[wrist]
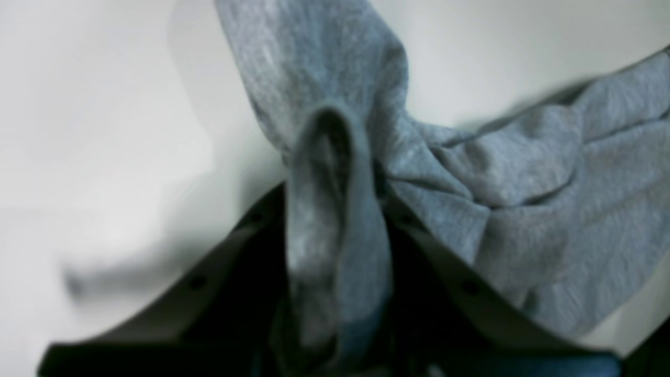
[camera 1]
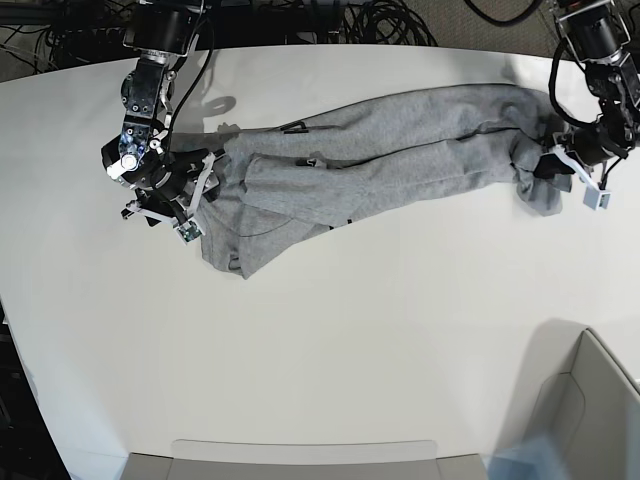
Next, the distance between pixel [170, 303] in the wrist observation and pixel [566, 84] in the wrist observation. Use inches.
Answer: ~8.7 in
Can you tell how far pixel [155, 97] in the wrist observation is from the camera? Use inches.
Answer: Approximately 4.1 in.
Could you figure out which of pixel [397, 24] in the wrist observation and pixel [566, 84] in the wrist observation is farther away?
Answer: Pixel [566, 84] in the wrist observation is the more distant one.
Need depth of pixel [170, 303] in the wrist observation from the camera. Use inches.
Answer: It's about 2.2 in away.
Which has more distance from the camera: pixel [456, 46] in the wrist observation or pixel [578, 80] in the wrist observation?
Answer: It's pixel [578, 80] in the wrist observation.
